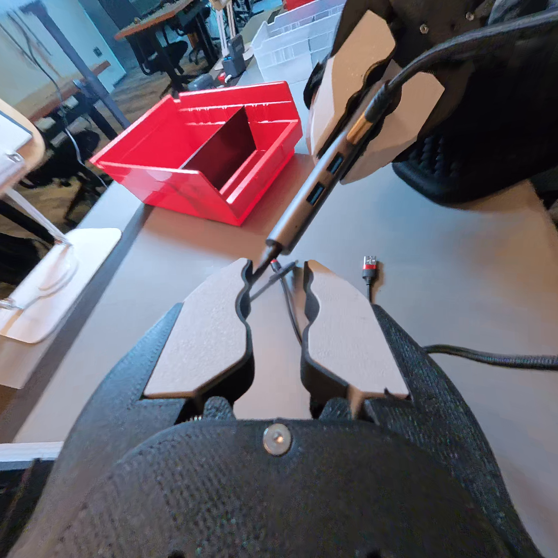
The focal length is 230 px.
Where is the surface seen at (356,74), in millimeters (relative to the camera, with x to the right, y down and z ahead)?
(45, -119, 136)

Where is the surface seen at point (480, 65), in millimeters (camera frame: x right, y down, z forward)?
(196, -207, 228)

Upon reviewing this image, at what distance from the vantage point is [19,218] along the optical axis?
145.1cm

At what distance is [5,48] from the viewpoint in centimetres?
323.2

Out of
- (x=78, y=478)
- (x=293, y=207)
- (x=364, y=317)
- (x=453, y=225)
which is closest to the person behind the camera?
(x=78, y=478)

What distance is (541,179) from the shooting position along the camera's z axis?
311 millimetres

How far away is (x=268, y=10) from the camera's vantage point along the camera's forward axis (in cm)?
124.7

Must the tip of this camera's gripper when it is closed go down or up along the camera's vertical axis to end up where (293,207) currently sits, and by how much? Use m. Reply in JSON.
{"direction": "up", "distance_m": 0.029}

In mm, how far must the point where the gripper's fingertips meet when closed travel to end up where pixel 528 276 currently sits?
237

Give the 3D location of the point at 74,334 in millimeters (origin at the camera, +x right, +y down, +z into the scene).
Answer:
(-293, 80, 336)

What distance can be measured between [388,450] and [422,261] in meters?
0.246

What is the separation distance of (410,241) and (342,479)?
272mm

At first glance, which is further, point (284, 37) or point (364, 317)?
point (284, 37)

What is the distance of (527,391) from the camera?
174mm

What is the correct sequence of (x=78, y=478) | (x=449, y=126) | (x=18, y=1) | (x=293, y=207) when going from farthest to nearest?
1. (x=18, y=1)
2. (x=449, y=126)
3. (x=293, y=207)
4. (x=78, y=478)

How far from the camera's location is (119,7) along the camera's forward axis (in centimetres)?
251.3

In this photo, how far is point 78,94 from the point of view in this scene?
154.1cm

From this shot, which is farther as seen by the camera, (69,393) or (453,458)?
(69,393)

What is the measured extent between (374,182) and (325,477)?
0.356 meters

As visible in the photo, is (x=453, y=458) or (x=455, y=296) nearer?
(x=453, y=458)

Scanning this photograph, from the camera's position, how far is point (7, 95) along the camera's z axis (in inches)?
128.58

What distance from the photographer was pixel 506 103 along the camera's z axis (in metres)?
0.251

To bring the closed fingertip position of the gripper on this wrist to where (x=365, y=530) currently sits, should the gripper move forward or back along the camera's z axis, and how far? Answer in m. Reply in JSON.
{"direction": "back", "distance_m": 0.106}

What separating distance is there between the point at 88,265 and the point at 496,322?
22.39 inches

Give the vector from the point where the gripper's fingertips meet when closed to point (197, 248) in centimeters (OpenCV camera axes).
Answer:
(-12.5, -3.7, 21.8)

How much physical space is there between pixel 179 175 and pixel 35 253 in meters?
2.097

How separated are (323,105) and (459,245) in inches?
8.23
